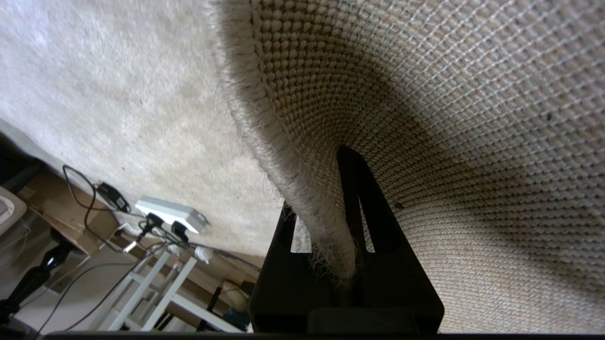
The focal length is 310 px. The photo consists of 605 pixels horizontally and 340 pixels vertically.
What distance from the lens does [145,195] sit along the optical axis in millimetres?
719

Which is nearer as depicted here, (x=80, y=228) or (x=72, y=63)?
(x=72, y=63)

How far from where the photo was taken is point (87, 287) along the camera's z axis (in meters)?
1.47

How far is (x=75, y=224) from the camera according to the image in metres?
1.00

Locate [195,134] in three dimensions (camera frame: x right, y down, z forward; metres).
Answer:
(-0.122, -0.049, 0.365)

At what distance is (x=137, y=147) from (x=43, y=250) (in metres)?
1.37

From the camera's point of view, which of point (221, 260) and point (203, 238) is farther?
point (221, 260)

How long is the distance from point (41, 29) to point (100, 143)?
26.6 centimetres

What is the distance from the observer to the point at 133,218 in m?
1.06

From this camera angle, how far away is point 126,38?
0.892 ft

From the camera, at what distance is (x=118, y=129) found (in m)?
0.46

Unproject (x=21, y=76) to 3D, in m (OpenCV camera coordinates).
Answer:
(-0.412, -0.149, 0.454)

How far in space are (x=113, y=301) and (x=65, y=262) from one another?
1.592 ft

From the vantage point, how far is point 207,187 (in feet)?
1.61

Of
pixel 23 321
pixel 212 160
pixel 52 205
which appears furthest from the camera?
pixel 23 321

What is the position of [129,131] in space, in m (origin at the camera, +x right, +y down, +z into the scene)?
(-0.247, -0.064, 0.447)

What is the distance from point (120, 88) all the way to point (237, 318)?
113.5 cm

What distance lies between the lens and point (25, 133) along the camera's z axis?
730 millimetres

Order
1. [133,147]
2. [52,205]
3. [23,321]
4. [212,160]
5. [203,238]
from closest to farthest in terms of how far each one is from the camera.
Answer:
1. [212,160]
2. [133,147]
3. [203,238]
4. [52,205]
5. [23,321]

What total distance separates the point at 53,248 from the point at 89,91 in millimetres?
1300

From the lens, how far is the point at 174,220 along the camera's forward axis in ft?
2.13

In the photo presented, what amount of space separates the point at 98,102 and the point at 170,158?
11.8 cm
